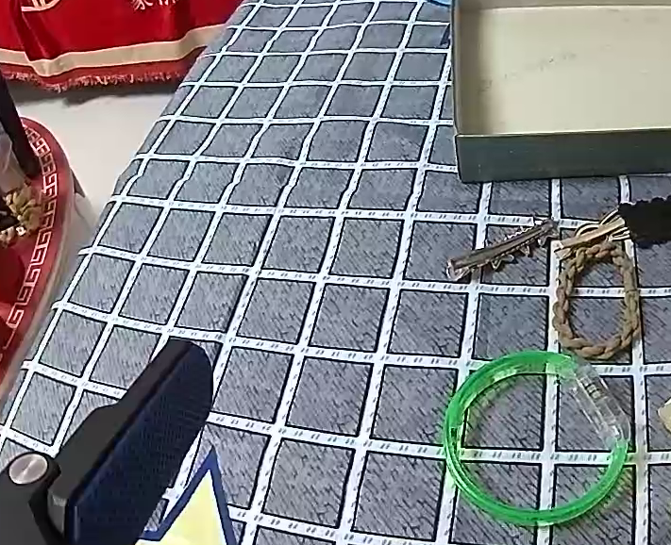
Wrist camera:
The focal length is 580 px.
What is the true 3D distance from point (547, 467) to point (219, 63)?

15.5 in.

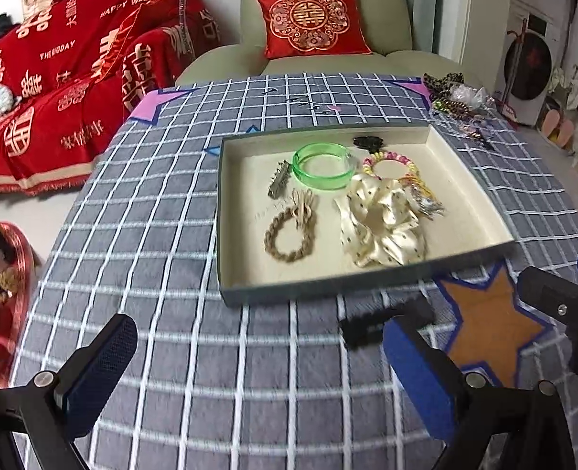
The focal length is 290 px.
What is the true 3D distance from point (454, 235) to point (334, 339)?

6.8 in.

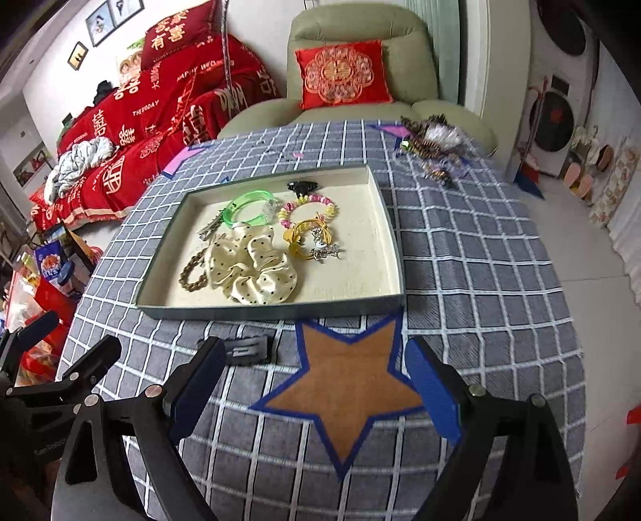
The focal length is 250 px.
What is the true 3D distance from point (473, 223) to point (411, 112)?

31.3 in.

